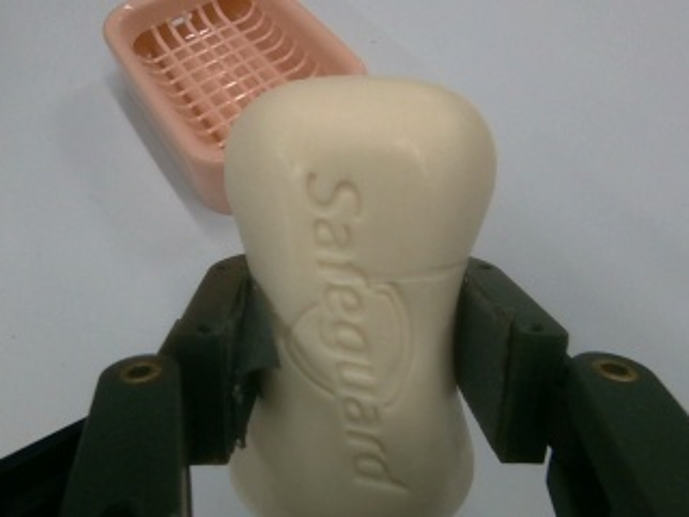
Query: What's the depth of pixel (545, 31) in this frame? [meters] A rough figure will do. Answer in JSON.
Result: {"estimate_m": 0.26}
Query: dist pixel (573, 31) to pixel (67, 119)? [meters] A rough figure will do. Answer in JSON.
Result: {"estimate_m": 0.27}
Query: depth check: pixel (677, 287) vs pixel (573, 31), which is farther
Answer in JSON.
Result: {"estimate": "pixel (573, 31)"}
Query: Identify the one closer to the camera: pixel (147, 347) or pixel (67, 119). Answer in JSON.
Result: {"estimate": "pixel (147, 347)"}
